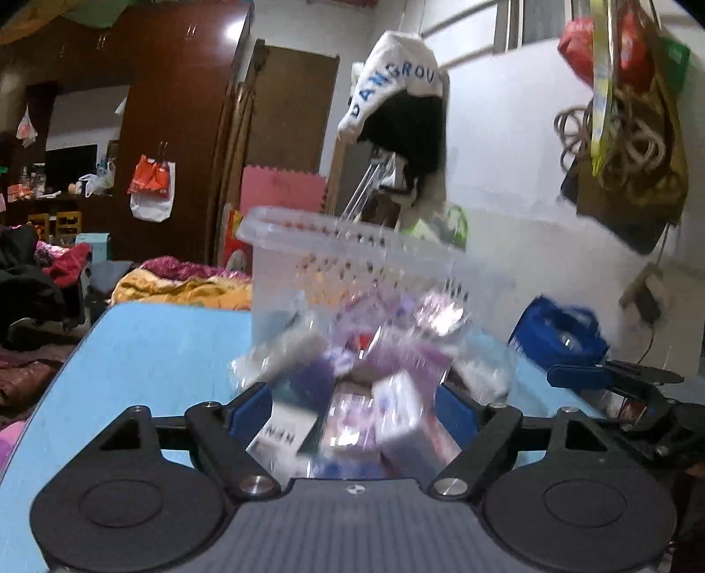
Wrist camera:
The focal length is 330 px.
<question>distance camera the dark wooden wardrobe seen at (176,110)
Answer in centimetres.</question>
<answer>175.1 centimetres</answer>
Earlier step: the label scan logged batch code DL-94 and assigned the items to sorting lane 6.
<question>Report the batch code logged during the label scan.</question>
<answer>The batch code logged during the label scan was DL-94.</answer>
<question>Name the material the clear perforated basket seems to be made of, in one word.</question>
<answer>Plastic</answer>
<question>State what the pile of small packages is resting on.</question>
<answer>The pile of small packages is resting on the light blue tabletop.</answer>
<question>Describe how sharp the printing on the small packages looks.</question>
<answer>Blurry and smeared</answer>
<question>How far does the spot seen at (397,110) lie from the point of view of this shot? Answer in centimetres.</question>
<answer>119.3 centimetres</answer>
